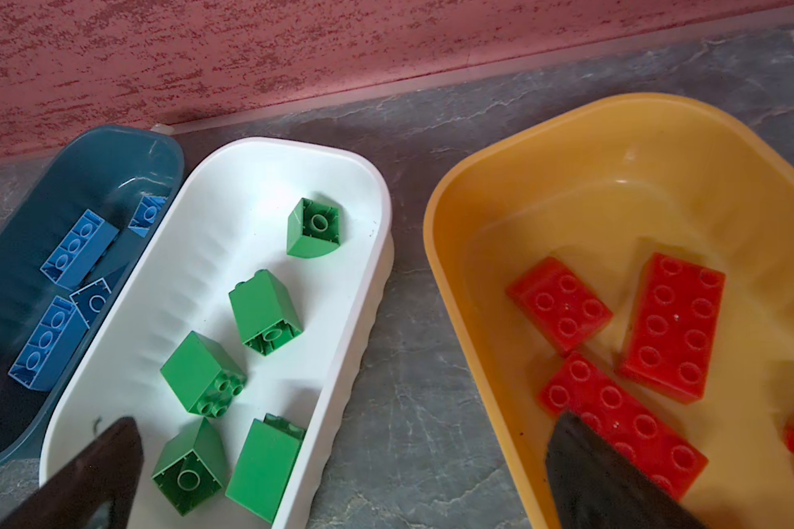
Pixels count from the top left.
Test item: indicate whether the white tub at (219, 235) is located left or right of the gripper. Left
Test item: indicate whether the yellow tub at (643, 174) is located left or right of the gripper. Right
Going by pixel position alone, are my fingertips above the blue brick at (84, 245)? No
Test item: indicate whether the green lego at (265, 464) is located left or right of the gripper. Left
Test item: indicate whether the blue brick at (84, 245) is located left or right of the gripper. Left
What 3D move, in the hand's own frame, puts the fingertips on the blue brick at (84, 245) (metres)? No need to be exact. 0.22 metres left, then 0.11 metres down, then 0.26 metres forward
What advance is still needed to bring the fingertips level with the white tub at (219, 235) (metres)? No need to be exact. 0.23 metres
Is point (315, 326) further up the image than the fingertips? Yes
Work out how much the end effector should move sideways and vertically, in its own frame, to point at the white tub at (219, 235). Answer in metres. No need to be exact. 0.09 metres left, then 0.09 metres down
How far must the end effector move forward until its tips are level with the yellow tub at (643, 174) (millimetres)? 174 millimetres
